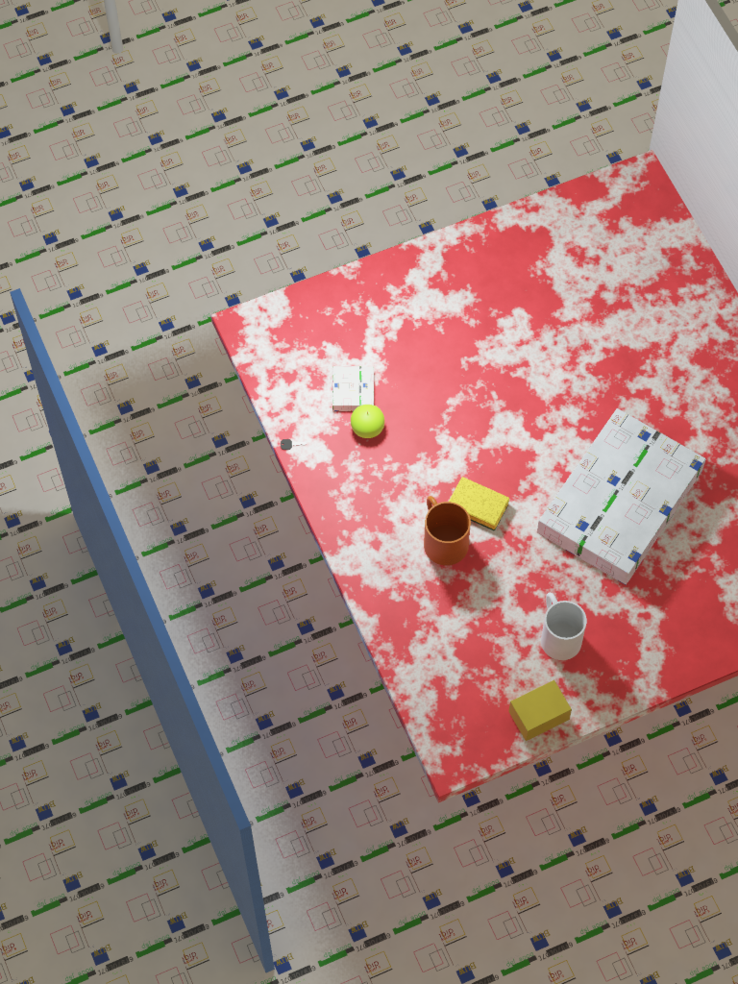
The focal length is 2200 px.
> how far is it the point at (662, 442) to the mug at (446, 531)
~0.5 metres
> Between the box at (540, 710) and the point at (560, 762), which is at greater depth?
The point at (560, 762) is the more distant one.
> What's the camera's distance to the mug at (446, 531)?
Close to 4.2 metres.
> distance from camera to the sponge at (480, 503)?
It's 4.2 metres away.
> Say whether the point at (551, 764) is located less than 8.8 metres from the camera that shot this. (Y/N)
Y.
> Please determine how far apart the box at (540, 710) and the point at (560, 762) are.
That's roughly 0.7 metres.
